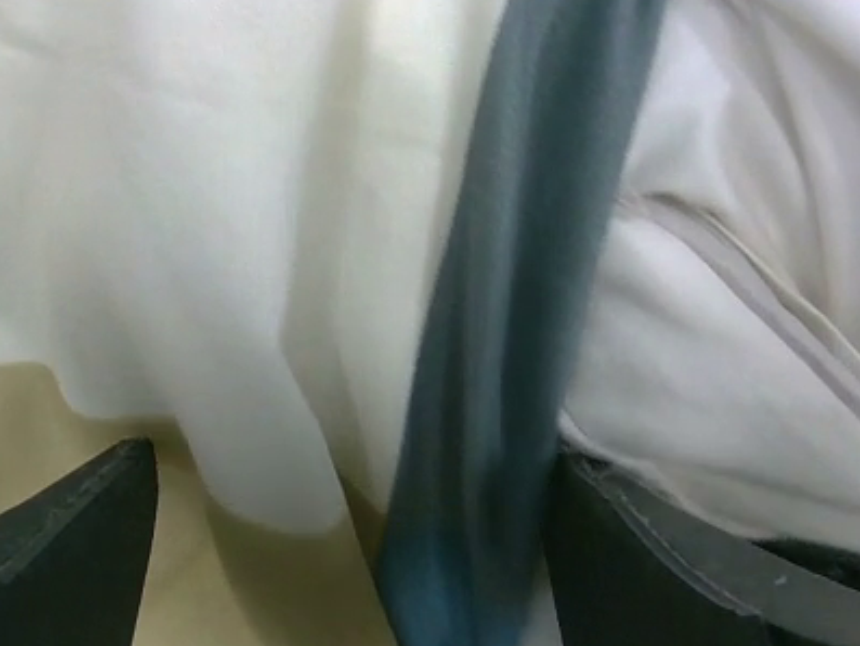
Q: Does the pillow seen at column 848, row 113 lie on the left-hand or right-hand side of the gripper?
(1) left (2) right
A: 2
